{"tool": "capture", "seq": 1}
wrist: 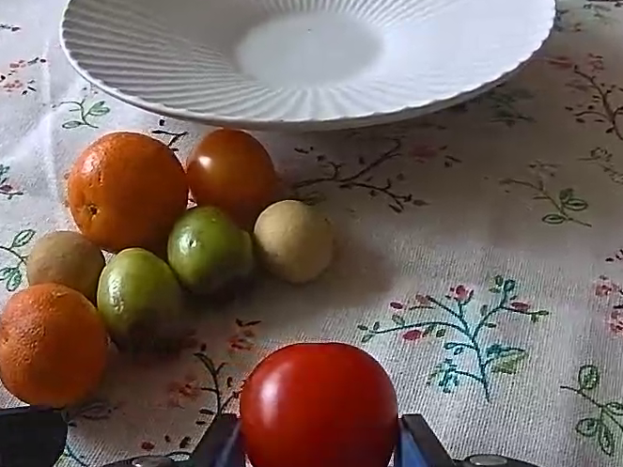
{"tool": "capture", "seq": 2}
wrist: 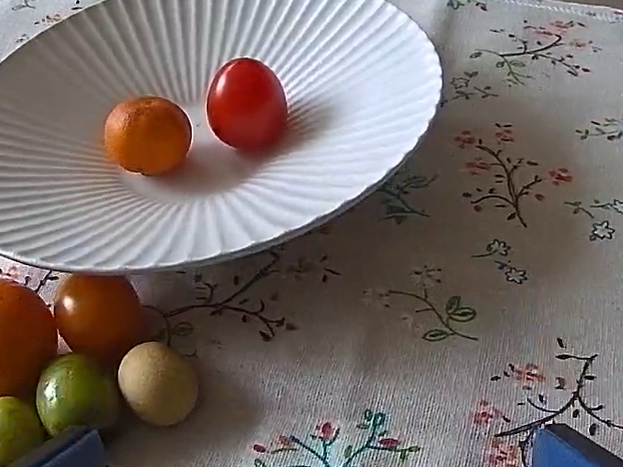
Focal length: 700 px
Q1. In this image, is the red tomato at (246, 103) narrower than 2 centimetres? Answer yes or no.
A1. No

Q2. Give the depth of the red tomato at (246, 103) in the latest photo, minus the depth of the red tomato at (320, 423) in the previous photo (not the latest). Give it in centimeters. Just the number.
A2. 14.5

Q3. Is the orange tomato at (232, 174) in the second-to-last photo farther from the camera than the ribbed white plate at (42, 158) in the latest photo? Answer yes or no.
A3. No

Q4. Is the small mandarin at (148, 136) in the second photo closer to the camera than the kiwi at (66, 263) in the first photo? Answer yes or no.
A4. No

